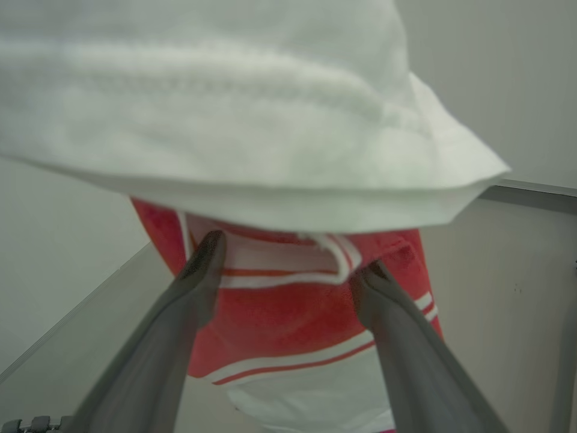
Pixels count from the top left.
Prompt: Check if pixel 491,380 is closer to camera than pixel 455,255.
Response: yep

Prompt: What depth does the camera see pixel 465,98 at? No need to be exact. Reply in plain English.
Response: Along the camera's viewing axis, pixel 465,98 is 25 inches out.

Prompt: For this image, is the camera closer to pixel 378,286 or not, when compared with pixel 538,50?
Response: yep

Prompt: How far apart, point to point, are pixel 465,98 and pixel 538,50? No need to be exact. Reply in plain English.
Response: distance from pixel 465,98 to pixel 538,50 is roughly 5 inches

Prompt: How far is it from pixel 455,255 over to pixel 113,341? No need to be exact. Reply in plain English.
Response: The distance separating pixel 455,255 and pixel 113,341 is roughly 30 inches.

Prompt: What distance separates pixel 76,246 from the camera? No need to be exact. Reply in plain English.
Response: Pixel 76,246 is at a depth of 25 inches.

Prompt: how far apart pixel 76,246 and pixel 378,286
No need to be exact. Reply in plain English.
Response: The 3D distance between pixel 76,246 and pixel 378,286 comes to 30 inches.

Prompt: Tell me the distance from the viewpoint to pixel 113,341. No need to be exact. Reply in plain English.
Response: Measured from the camera, pixel 113,341 is 25 inches away.

